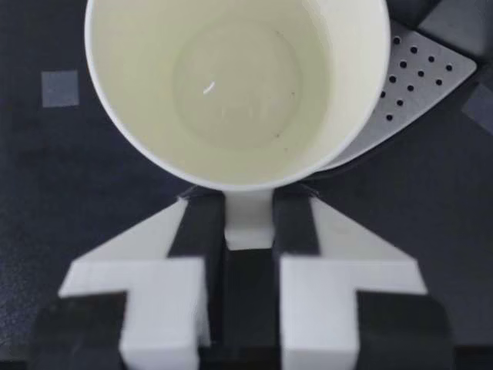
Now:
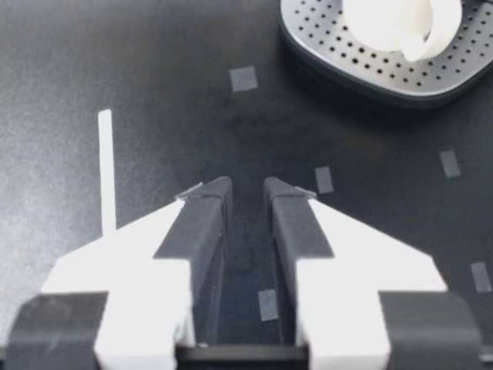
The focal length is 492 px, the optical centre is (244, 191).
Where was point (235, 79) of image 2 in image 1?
[48, 87]
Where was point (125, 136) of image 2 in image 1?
out of view
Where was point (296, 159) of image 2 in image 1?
[116, 222]
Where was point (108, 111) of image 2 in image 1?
out of view
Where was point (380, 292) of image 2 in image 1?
on the gripper
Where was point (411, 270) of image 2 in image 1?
on the gripper
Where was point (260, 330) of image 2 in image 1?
out of view
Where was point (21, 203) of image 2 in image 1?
out of view
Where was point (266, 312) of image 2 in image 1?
out of view
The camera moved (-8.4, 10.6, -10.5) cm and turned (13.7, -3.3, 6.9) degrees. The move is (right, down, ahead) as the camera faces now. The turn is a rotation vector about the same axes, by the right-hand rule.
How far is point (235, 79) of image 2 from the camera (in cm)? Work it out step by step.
Match in image 1: (48, 87)
Lens distortion: small
Corrected for the turn = (48, 87) rotated by (-13.7, 3.3, -6.9) degrees = (79, 228)
Disparity in x = 79 − 235 = -156 px
Pixels from centre = 79 − 244 = -165 px
Depth = (focal length × move right − pixels from centre × move ahead) ÷ disparity = (492 × (-8.4) − (-165) × (-10.5)) ÷ (-156) = (-4132.8 − 1732.5) ÷ (-156) = -5865.3 ÷ (-156) = 37.6 cm
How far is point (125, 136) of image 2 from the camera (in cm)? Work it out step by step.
Match in image 1: out of view, so can't triangulate
Depth by eye ≈ 36.3 cm
